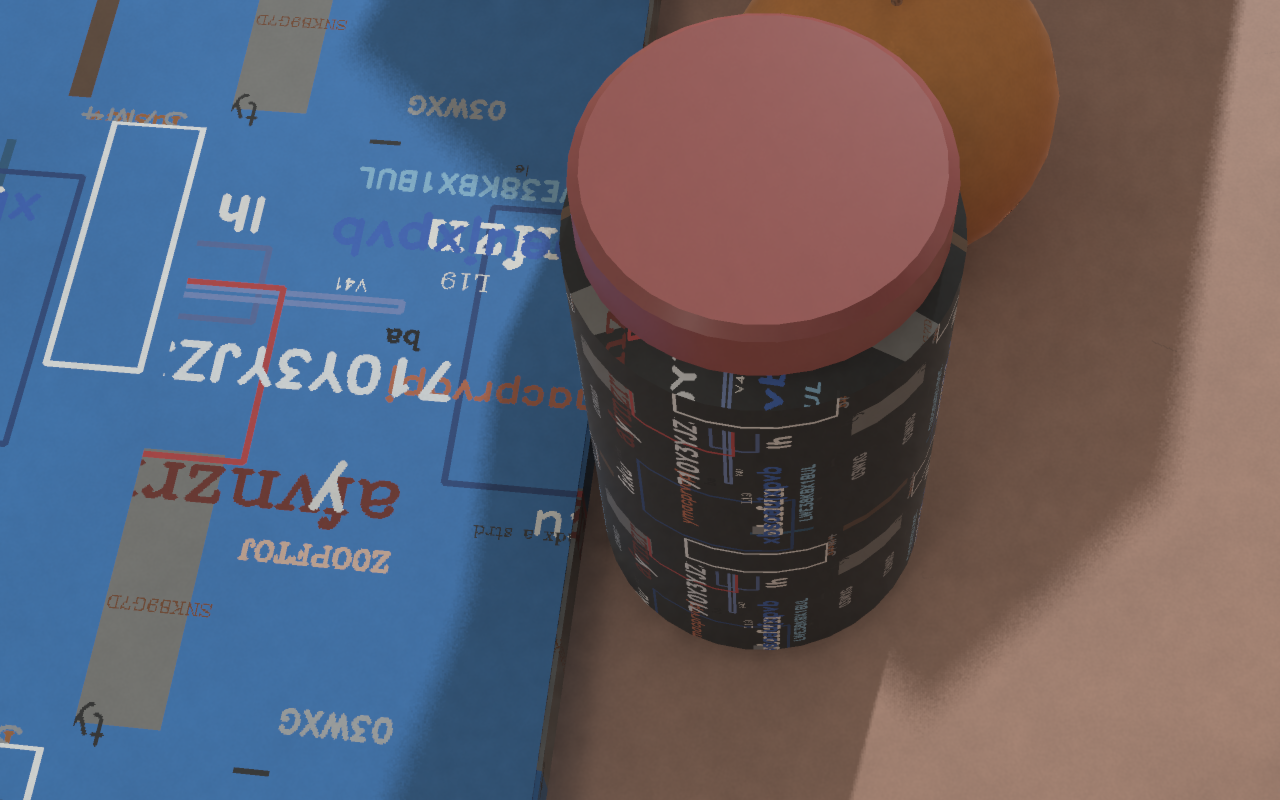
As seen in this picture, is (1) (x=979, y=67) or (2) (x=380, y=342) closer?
(1) (x=979, y=67)

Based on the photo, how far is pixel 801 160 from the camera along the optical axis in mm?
323

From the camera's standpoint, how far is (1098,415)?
1.482ft

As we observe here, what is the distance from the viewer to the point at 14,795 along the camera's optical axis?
1.344ft

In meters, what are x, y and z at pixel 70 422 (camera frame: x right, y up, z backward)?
(-0.127, -0.005, -0.449)

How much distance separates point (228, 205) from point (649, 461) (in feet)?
0.532

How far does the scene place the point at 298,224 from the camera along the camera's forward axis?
47.0 centimetres

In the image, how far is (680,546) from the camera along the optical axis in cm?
38.5

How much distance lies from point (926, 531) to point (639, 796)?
0.086 m

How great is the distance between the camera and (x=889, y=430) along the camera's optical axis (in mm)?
348

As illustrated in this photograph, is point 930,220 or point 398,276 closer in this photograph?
point 930,220

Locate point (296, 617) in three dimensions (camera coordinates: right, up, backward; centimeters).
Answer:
(-7.3, -4.6, -42.4)

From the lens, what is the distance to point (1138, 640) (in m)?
0.427

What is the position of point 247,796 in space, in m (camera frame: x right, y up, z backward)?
(-0.080, -0.081, -0.407)

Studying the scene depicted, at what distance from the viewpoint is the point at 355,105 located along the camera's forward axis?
48.4 cm

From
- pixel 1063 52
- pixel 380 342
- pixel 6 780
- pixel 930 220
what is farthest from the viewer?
pixel 1063 52

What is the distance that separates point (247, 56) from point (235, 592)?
0.465 feet

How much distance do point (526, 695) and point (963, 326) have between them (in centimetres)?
13.5

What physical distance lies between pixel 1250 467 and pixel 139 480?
0.245 m

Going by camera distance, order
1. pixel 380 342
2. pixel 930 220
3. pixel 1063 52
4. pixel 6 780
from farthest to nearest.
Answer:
1. pixel 1063 52
2. pixel 380 342
3. pixel 6 780
4. pixel 930 220

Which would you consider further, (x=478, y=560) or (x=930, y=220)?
(x=478, y=560)

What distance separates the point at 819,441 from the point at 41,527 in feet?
0.625

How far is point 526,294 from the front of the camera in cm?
45.8
